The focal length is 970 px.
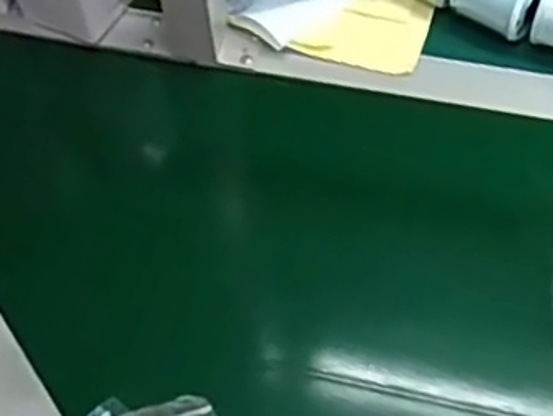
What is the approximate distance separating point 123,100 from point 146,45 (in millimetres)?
204

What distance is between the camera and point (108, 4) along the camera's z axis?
2.535ft

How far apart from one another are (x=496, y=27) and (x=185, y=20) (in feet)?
0.775

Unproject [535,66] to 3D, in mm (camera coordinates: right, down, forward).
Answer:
(201, -110, 746)

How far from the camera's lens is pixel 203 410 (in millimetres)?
613

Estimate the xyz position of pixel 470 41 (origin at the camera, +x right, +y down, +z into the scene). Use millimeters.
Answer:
(154, -132, 765)

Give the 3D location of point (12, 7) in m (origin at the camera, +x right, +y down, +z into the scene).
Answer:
(-0.219, -0.166, 0.808)

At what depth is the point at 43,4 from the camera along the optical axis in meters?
0.772

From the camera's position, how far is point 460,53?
760mm

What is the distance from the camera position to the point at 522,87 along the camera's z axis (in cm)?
74.2

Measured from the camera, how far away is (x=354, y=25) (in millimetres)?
766

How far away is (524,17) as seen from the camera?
2.384 ft

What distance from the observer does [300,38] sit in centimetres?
76.1

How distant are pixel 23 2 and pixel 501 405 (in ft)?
1.584

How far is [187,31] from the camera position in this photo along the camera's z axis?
74.1 centimetres
